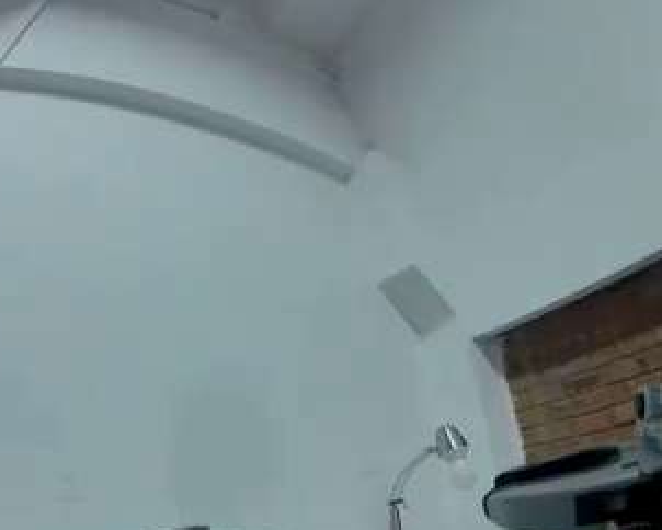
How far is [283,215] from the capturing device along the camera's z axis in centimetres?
99.4

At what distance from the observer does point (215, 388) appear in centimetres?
55.8

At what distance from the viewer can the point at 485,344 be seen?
3.577ft

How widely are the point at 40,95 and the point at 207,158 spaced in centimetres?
50.4

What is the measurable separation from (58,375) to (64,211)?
0.360 meters

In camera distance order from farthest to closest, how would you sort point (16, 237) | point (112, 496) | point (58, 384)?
point (16, 237) → point (58, 384) → point (112, 496)

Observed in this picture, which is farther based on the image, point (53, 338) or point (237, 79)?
point (237, 79)

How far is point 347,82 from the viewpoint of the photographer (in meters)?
1.805

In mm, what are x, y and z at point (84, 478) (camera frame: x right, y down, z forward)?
(-351, 301, 320)

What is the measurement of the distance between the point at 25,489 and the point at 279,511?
45.7 cm

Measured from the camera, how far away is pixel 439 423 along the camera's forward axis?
37.74 inches

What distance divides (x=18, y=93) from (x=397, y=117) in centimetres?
136.7

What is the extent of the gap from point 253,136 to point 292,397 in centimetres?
84.8

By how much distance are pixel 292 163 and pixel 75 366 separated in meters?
0.983

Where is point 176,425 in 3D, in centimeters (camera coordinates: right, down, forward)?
(-25.2, 26.6, 46.8)

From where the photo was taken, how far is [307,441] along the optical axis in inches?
24.93

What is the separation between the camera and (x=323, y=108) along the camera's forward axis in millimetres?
1536

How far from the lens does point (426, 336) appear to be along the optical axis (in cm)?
111.2

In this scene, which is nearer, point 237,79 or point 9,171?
point 9,171

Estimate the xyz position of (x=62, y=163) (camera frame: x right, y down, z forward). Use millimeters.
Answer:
(-570, -281, 616)

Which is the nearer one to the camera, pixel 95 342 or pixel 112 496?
pixel 112 496

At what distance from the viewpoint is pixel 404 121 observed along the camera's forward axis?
4.870 feet

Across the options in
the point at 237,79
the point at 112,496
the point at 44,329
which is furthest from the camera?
the point at 237,79
